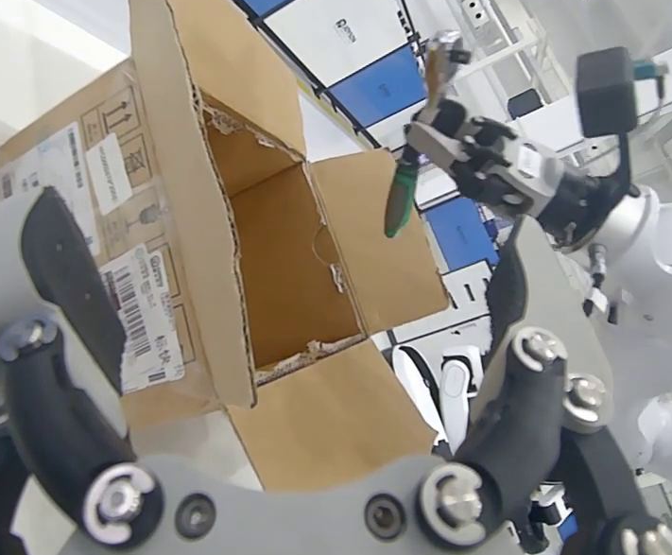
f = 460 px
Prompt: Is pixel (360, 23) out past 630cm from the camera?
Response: No.

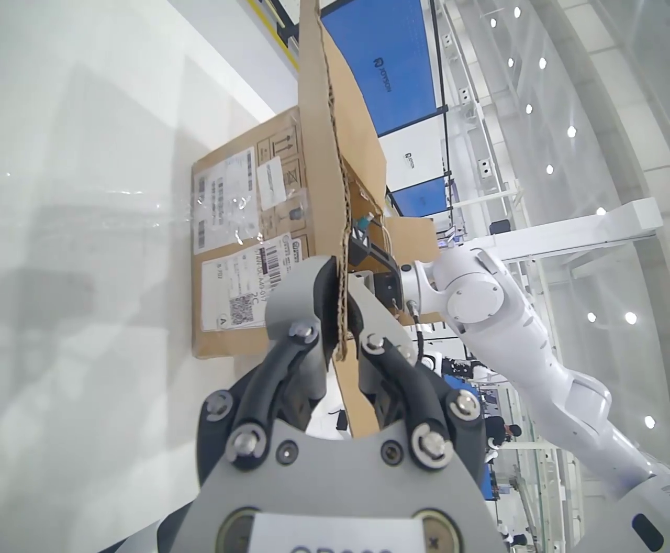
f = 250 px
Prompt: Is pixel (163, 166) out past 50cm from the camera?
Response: No.

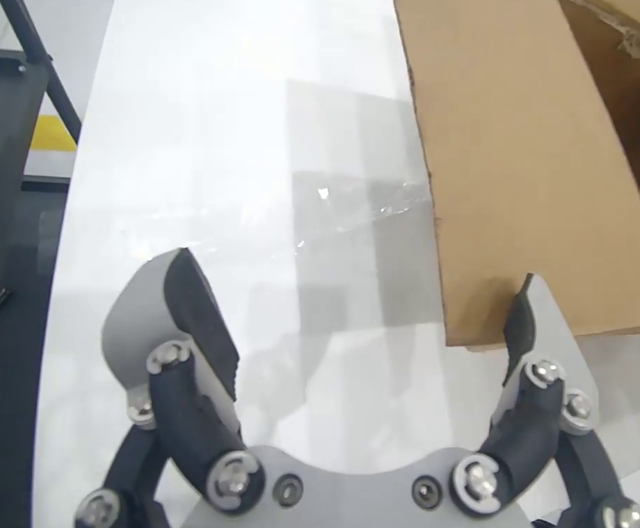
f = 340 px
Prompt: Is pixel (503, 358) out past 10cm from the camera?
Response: Yes.

